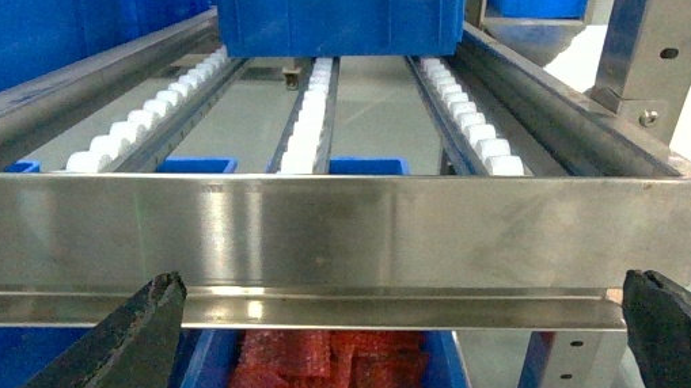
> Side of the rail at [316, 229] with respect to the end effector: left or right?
left
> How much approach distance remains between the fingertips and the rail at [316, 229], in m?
0.160 m
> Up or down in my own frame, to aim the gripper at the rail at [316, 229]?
down
